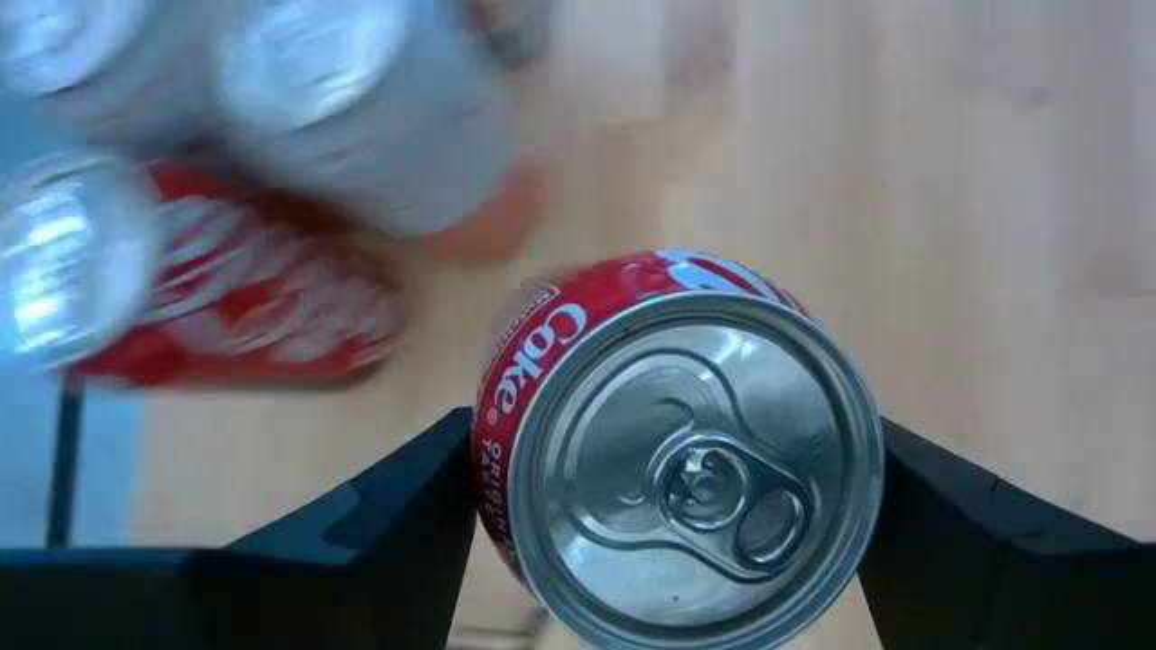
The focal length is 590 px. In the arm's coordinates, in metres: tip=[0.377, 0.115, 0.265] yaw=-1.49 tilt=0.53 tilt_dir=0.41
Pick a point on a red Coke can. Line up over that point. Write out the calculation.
Red Coke can: at (678, 459)
Going straight down, the gripper lands at: (637, 433)
Gap right in the image ≈ 0.009 m
Gap up in the image ≈ -0.003 m
Image right, in the arm's axes = (cos(yaw), sin(yaw)) = (cos(-1.49), sin(-1.49)) = (0.081, -0.997)
Image up, in the arm's axes = (-sin(yaw), cos(yaw)) = (0.997, 0.081)
Move = gap right · image right + gap up · image up = 0.009 · (0.081, -0.997) + (-0.003) · (0.997, 0.081) = (-0.002, -0.009) m
Goal = tip + move = (0.377, 0.115) + (-0.002, -0.009) = (0.375, 0.106) m
Length of the move = √((-0.002)² + (-0.009)²) = 0.009 m
Already lined up (within 0.02 m)? 0.009 < 0.02, so yes
